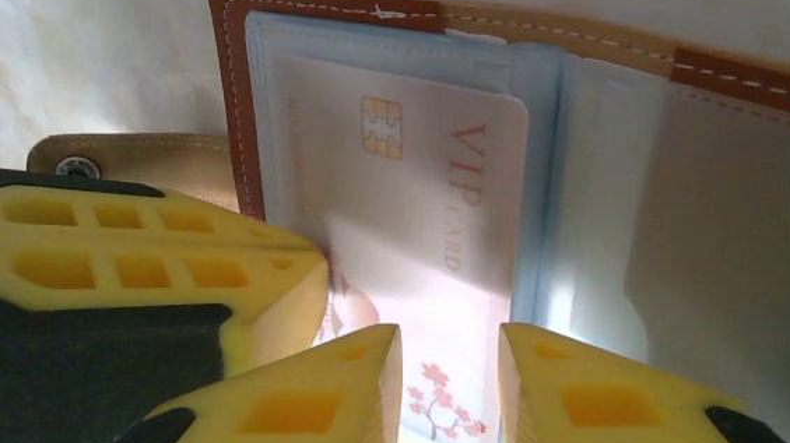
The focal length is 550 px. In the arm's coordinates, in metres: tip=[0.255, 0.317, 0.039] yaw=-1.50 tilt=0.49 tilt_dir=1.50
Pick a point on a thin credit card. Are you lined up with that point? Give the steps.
Thin credit card: pixel (406, 173)
Going straight down, the gripper lands at: (485, 302)
Error right in the picture: about -0.017 m
Error up in the picture: about 0.023 m
Picture right, in the arm's axes = (cos(yaw), sin(yaw)) = (cos(-1.50), sin(-1.50)) = (0.071, -0.997)
Picture up, in the arm's axes = (-sin(yaw), cos(yaw)) = (0.997, 0.071)
Move = error right * picture right + error up * picture up = -0.017 * (0.071, -0.997) + 0.023 * (0.997, 0.071) = (0.022, 0.019) m
New position = tip + move = (0.255, 0.317) + (0.022, 0.019) = (0.277, 0.336) m
Distance to move = sqrt(0.022^2 + 0.019^2) = 0.029 m
Lined up (within 0.02 m)? 0.029 >= 0.02, so no
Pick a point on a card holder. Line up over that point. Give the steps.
Card holder: pixel (706, 220)
Going straight down, the gripper lands at: (485, 302)
Error right in the picture: about 0.035 m
Error up in the picture: about 0.022 m
Picture right, in the arm's axes = (cos(yaw), sin(yaw)) = (cos(-1.50), sin(-1.50)) = (0.071, -0.997)
Picture up, in the arm's axes = (-sin(yaw), cos(yaw)) = (0.997, 0.071)
Move = error right * picture right + error up * picture up = 0.035 * (0.071, -0.997) + 0.022 * (0.997, 0.071) = (0.024, -0.033) m
New position = tip + move = (0.255, 0.317) + (0.024, -0.033) = (0.279, 0.284) m
Distance to move = sqrt(0.024^2 + (-0.033)^2) = 0.041 m
Lined up before moving (within 0.02 m)? 0.041 >= 0.02, so no
